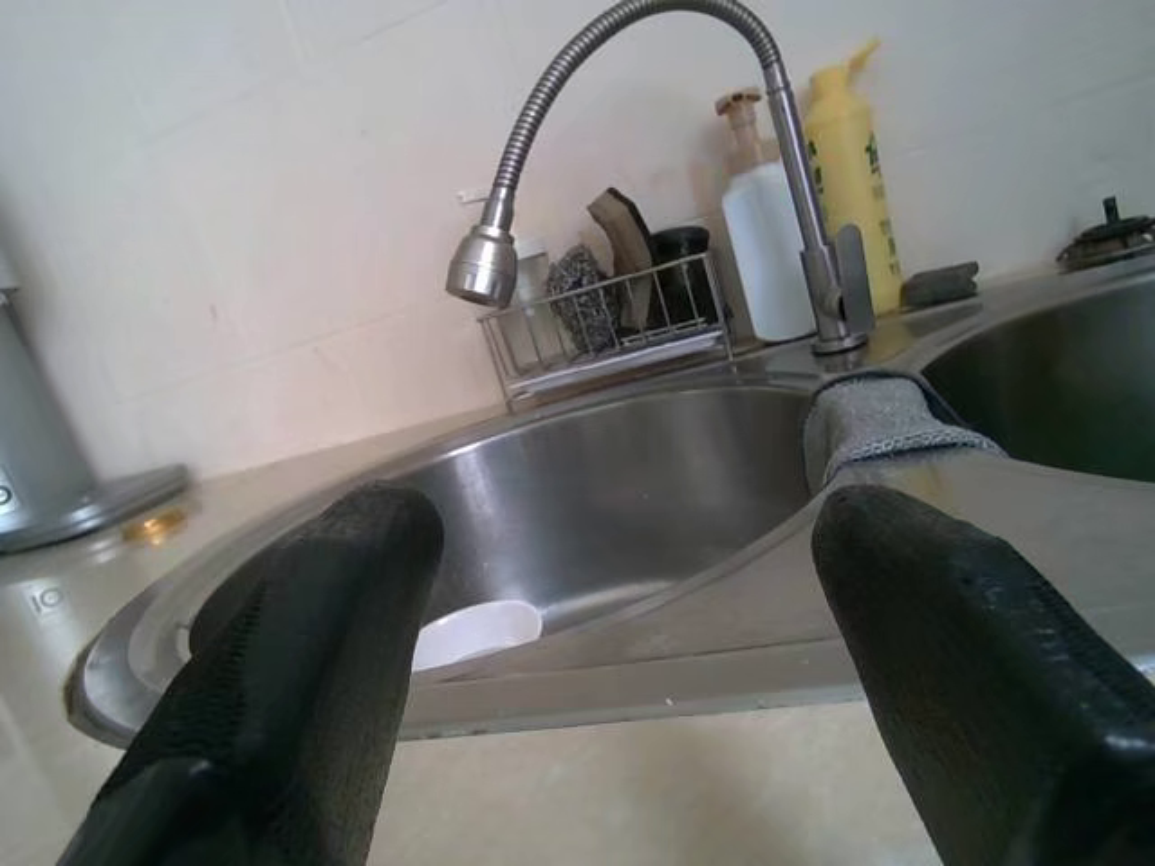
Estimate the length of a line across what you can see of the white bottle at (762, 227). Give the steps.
Real size ≈ 18.4 cm
Opposite edges: (729, 94), (790, 337)
Apparent size = √((790 − 729)² + (337 − 94)²) = 251 px
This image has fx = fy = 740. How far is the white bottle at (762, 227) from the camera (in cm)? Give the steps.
Depth = focal length × real size ÷ apparent size = 740 × 18.4 ÷ 251 = 54.2 cm
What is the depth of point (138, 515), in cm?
73.2
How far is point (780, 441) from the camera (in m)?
0.465
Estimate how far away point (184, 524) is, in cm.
61.7
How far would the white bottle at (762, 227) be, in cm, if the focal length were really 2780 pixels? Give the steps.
Depth = focal length × real size ÷ apparent size = 2780 × 18.4 ÷ 251 = 203.8 cm
